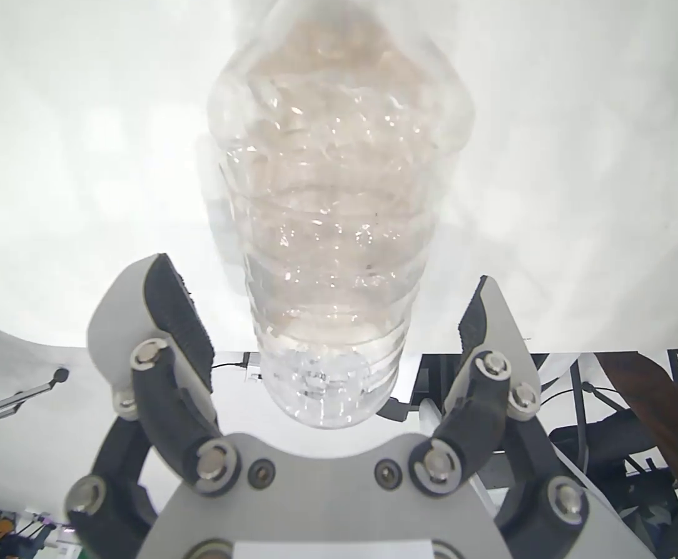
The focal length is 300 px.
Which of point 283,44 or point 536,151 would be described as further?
point 536,151

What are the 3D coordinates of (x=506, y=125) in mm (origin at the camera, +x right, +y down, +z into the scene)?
(64, -59, 111)

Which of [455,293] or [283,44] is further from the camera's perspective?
[455,293]

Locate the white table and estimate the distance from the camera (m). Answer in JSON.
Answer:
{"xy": [65, 119], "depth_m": 0.098}

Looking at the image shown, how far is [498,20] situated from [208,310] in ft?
0.607

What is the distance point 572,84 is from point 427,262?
0.092 m

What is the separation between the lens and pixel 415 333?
19.9cm

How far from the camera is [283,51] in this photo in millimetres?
88

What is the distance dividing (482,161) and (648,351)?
24.4 cm

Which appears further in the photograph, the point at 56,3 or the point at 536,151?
the point at 536,151

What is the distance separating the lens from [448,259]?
0.156m

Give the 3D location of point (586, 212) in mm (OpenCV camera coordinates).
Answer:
(119, -32, 140)

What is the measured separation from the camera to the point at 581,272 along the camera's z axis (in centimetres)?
16.8

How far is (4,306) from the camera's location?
0.163 metres

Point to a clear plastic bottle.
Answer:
[334, 180]

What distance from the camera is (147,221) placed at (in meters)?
0.131

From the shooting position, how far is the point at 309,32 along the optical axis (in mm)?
87

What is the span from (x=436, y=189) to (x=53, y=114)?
0.153 m

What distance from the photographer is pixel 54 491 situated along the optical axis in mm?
2255
